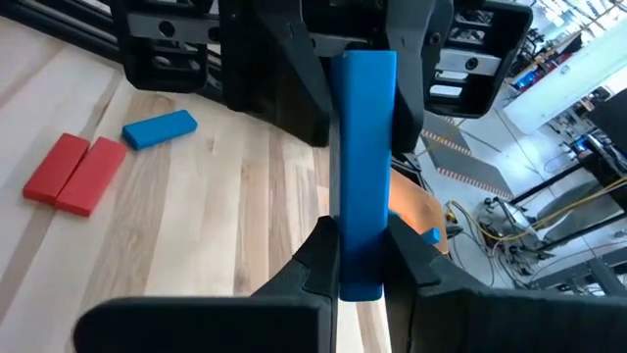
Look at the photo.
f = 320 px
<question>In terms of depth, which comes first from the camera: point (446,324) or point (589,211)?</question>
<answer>Point (446,324).</answer>
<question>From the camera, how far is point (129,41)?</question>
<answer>134 mm.</answer>
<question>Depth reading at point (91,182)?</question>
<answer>315 mm.</answer>
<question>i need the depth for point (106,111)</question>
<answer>386 mm.</answer>
